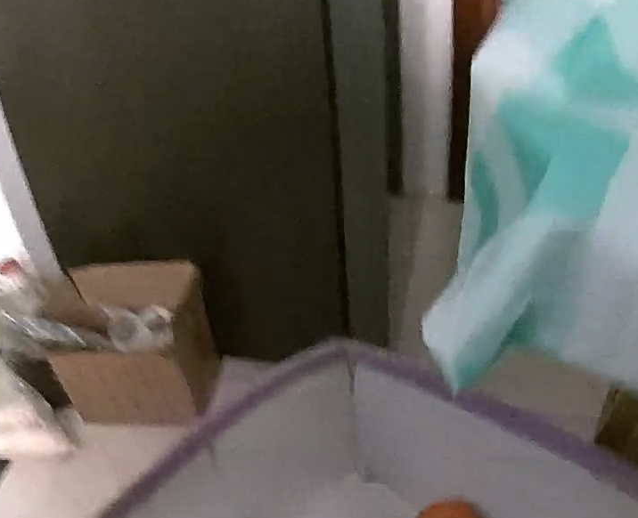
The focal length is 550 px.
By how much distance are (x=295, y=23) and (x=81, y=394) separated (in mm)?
721

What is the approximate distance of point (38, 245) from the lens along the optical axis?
3.323 ft

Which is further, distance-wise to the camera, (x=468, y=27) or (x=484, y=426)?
(x=468, y=27)

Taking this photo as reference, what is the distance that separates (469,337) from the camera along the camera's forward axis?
0.661 feet

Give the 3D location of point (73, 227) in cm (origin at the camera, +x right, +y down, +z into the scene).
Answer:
(-46.8, -8.0, 99.1)

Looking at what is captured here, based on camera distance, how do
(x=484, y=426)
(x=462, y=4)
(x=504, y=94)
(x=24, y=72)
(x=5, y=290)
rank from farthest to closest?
(x=462, y=4)
(x=5, y=290)
(x=24, y=72)
(x=484, y=426)
(x=504, y=94)

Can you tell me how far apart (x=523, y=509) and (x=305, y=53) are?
2.104 ft

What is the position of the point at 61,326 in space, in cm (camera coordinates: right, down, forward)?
(-44.7, 9.8, 87.9)

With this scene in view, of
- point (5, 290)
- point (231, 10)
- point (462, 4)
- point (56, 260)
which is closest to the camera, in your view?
point (231, 10)

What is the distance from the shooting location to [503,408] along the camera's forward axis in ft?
0.78

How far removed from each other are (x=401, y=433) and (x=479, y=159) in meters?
0.16

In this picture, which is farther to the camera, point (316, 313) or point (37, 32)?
point (316, 313)

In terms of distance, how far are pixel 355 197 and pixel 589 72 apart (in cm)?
62.0

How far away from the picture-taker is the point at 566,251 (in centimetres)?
16.2

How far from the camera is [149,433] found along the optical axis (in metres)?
0.94

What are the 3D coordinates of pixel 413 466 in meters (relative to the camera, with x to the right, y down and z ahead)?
(0.055, 0.118, 0.296)

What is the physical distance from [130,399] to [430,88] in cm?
107.5

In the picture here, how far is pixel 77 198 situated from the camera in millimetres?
950

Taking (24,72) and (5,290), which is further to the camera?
(5,290)

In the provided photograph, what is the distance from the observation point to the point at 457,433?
0.26m

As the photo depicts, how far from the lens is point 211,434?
0.24 m

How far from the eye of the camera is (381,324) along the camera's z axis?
104.5 cm

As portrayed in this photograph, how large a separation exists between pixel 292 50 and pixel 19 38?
456 millimetres
